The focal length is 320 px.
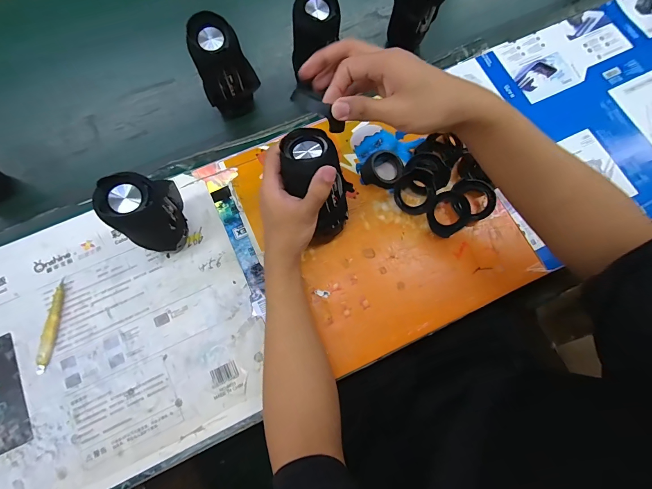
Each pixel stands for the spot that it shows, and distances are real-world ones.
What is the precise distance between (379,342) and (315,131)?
29.0 centimetres

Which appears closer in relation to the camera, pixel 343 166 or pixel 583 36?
pixel 343 166

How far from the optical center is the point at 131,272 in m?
0.474

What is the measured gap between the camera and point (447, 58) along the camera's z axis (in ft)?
1.900

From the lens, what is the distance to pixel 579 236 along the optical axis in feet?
1.183

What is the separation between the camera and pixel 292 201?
14.87 inches

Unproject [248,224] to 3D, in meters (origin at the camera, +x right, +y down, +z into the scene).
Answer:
(-0.117, -0.031, 0.491)

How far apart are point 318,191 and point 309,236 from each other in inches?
2.61

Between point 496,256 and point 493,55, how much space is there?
0.368m

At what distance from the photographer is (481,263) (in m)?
0.484

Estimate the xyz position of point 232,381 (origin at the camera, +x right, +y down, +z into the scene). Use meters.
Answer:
(-0.126, 0.185, 0.436)

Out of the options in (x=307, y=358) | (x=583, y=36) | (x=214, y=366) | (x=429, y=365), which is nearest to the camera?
(x=307, y=358)

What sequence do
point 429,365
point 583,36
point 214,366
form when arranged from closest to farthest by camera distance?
point 214,366, point 429,365, point 583,36

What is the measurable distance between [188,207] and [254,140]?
15.0cm

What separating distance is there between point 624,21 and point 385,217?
1.958 feet

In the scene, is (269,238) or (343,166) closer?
(269,238)

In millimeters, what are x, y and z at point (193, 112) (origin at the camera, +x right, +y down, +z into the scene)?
(-243, -242, 598)

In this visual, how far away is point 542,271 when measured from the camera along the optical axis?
0.478 metres

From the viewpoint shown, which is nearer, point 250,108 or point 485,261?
point 485,261

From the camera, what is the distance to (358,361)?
44.1cm

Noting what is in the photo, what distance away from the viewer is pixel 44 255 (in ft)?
1.560

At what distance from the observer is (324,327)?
17.81 inches

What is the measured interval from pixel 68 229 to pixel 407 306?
512mm
